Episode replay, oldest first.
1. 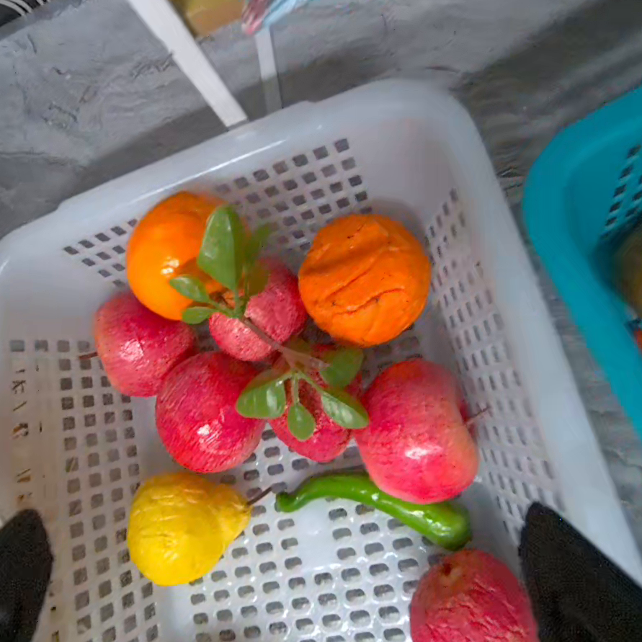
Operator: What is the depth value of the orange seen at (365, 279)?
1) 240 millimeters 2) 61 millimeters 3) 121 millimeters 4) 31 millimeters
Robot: 1
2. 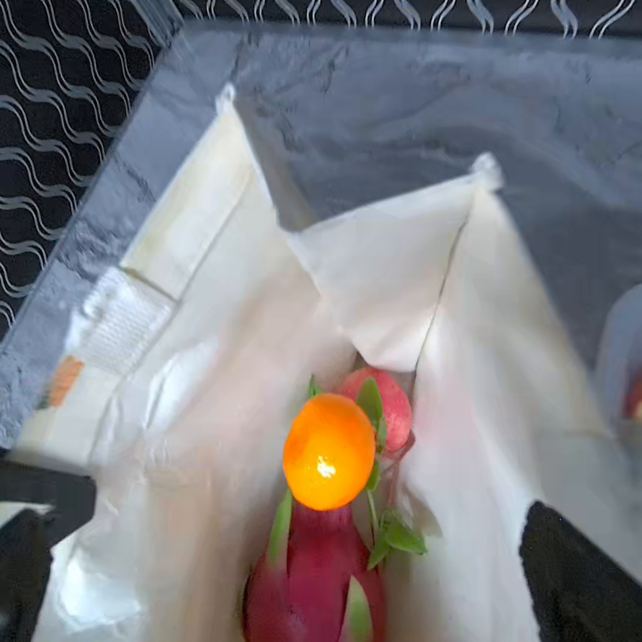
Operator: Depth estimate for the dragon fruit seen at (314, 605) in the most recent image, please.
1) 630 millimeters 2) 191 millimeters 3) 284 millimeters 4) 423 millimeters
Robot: 3
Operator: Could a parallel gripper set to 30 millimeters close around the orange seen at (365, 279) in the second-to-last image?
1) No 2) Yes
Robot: 1
